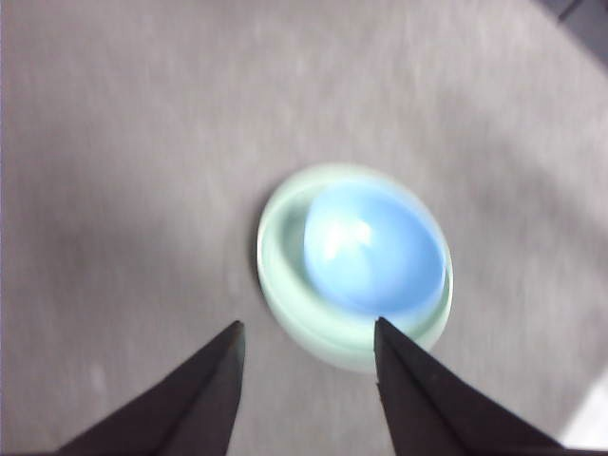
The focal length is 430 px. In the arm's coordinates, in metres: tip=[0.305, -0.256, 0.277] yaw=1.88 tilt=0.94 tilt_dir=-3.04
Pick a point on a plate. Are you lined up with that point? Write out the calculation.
Plate: pixel (285, 275)
Going straight down, the gripper lands at: (221, 434)
Offset right in the picture: about 0.043 m
Offset up in the picture: about 0.132 m
Picture right, in the arm's axes = (cos(yaw), sin(yaw)) = (cos(1.88), sin(1.88)) = (-0.304, 0.953)
Picture up, in the arm's axes = (-sin(yaw), cos(yaw)) = (-0.953, -0.304)
Move = offset right * picture right + offset up * picture up = 0.043 * (-0.304, 0.953) + 0.132 * (-0.953, -0.304) = (-0.139, 0.001) m
Goal = tip + move = (0.305, -0.256) + (-0.139, 0.001) = (0.166, -0.255) m
Distance to move = sqrt((-0.139)^2 + 0.001^2) = 0.139 m
Lined up (within 0.02 m)? 0.139 >= 0.02, so no
